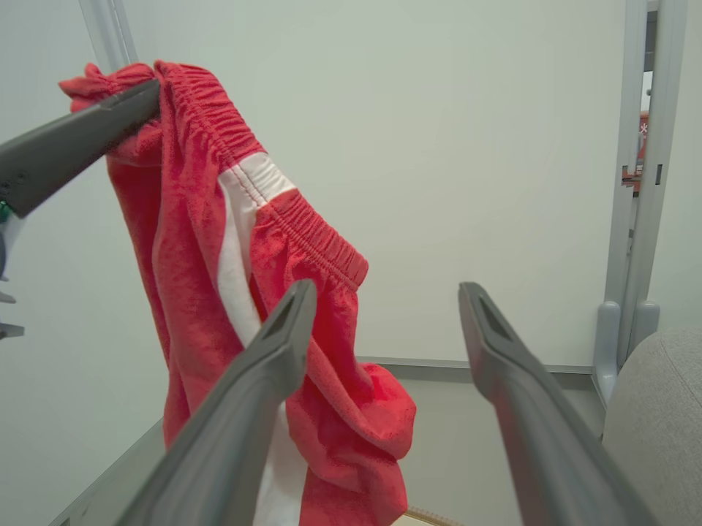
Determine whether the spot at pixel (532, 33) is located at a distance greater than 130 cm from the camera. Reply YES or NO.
NO

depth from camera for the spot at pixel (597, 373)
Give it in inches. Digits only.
27.0

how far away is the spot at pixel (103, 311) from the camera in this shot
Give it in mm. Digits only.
702

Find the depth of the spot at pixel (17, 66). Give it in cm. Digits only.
55.9

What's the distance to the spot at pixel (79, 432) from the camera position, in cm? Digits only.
65.4

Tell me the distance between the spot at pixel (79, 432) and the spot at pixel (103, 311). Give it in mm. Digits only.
218

